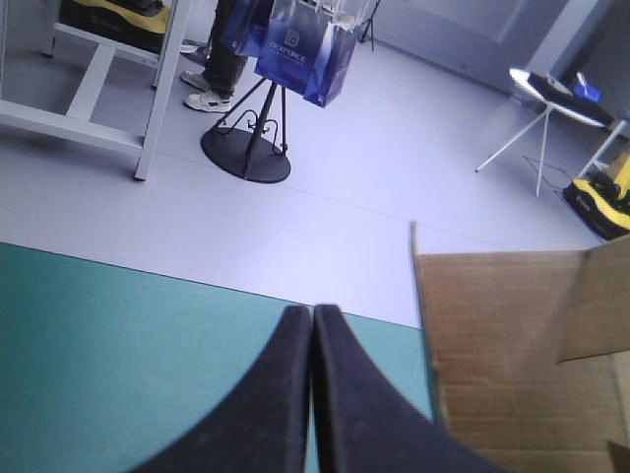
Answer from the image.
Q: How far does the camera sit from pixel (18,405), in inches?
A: Its depth is about 15.2 inches.
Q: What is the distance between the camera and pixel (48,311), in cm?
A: 45.4 centimeters from the camera.
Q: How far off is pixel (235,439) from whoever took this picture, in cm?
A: It's roughly 6.5 centimeters from the lens.
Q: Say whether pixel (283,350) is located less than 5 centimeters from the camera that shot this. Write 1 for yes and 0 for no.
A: 0
